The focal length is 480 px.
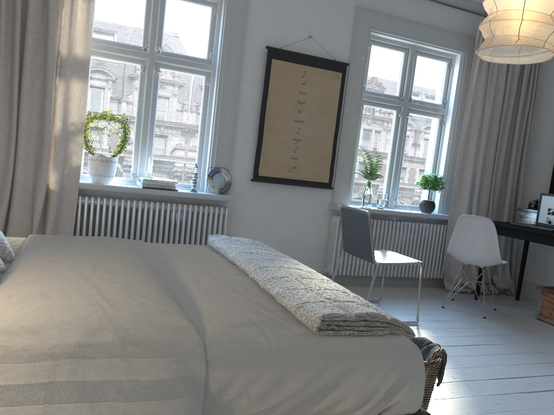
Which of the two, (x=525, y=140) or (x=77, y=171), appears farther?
(x=525, y=140)

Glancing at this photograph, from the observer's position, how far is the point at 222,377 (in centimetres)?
123

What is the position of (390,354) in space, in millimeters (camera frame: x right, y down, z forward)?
(337, 410, 1425)

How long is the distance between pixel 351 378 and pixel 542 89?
15.3ft

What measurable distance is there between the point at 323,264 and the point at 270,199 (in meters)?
0.83

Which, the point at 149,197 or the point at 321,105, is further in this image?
the point at 321,105

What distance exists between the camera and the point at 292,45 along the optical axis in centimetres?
412

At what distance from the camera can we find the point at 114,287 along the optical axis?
58.1 inches

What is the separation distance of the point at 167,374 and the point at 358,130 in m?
3.75

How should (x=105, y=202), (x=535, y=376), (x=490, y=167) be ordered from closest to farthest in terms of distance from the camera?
1. (x=535, y=376)
2. (x=105, y=202)
3. (x=490, y=167)

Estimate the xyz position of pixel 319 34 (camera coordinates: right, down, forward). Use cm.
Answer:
(37, -159, 419)

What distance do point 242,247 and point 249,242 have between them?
24 centimetres

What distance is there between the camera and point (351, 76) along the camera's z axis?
14.2ft

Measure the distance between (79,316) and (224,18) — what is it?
3.22 metres

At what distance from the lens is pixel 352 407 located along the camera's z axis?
1356mm

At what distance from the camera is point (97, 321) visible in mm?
1253

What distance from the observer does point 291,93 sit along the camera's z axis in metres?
4.13

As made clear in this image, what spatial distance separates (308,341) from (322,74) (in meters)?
3.26

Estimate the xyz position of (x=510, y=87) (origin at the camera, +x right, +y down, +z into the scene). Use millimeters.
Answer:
(2318, -1274, 4751)

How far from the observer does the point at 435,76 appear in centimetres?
482

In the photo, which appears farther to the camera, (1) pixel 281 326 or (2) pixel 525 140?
(2) pixel 525 140

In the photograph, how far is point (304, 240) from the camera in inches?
173

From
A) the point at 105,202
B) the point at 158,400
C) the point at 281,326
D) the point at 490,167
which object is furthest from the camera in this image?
the point at 490,167
